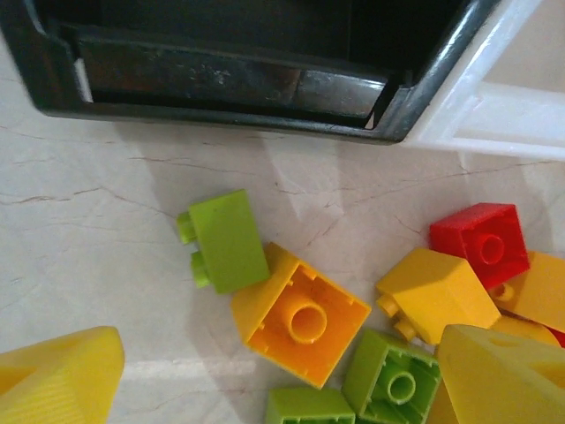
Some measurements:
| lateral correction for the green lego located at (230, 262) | left |
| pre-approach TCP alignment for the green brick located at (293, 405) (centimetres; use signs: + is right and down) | (1, 6) |
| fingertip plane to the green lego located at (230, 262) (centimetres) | 3 |
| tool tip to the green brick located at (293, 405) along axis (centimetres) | 2 |
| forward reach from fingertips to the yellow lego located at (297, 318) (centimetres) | 2 |
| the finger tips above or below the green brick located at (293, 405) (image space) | above |
